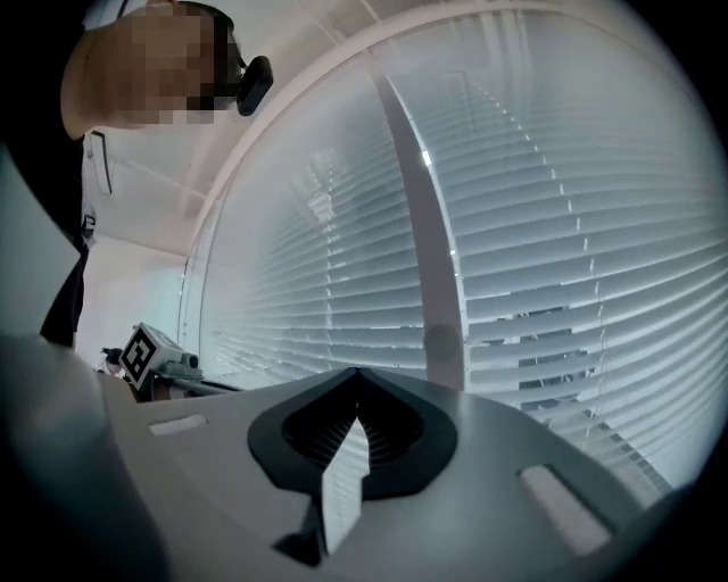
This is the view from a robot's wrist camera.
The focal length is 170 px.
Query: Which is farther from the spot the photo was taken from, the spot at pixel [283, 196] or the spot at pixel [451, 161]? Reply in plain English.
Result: It's the spot at pixel [283, 196].
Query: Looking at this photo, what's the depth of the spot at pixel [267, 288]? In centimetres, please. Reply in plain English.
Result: I'd estimate 38.1 cm.
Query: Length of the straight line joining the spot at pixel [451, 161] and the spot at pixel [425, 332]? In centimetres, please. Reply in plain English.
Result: About 22.4 cm.
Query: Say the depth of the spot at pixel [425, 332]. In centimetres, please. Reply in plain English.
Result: Close to 17.9 cm.
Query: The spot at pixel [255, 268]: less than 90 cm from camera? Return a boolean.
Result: True
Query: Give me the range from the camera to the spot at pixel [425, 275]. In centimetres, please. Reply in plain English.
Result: It's about 18.8 cm away.
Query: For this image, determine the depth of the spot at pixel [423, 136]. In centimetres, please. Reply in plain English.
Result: 21.1 cm from the camera.
